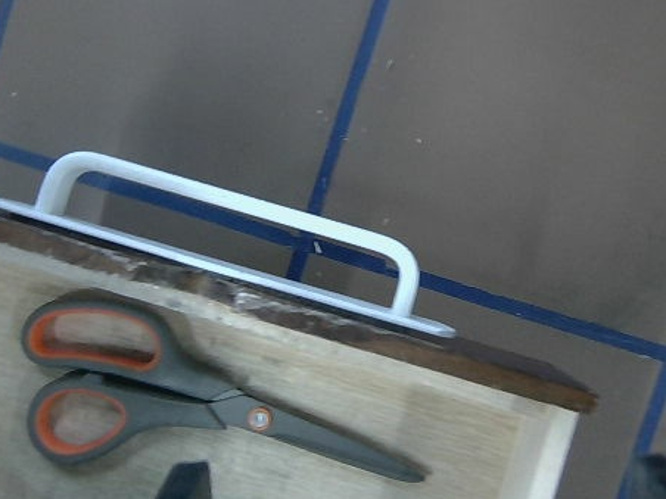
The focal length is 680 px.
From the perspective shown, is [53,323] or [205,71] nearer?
[53,323]

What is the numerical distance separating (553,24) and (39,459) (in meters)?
0.38

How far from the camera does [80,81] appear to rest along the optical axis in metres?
0.46

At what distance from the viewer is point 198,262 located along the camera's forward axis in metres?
0.28

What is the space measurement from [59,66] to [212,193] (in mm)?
235

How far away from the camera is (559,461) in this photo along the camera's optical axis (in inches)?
10.56

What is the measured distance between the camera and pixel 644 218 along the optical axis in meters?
0.42

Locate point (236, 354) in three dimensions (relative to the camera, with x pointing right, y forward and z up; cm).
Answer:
(-4.6, 33.2, -5.0)

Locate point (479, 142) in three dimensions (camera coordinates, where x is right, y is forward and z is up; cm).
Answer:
(9.3, 43.0, 6.8)

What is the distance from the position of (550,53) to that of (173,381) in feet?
0.97

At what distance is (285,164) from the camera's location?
1.463 ft

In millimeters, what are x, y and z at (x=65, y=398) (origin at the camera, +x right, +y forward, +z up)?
(-128, 338, -71)

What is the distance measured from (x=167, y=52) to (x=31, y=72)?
94 mm

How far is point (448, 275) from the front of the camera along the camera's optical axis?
43.8 centimetres

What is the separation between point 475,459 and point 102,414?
0.586 feet

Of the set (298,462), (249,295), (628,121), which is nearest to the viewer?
(249,295)

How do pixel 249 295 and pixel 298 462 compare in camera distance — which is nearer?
pixel 249 295

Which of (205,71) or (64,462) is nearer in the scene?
(64,462)

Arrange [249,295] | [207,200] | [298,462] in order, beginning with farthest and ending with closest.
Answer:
1. [298,462]
2. [207,200]
3. [249,295]

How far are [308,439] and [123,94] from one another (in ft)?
0.87

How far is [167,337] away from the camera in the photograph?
1.074 ft

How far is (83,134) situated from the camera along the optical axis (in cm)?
46.1

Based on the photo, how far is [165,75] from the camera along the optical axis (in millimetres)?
452
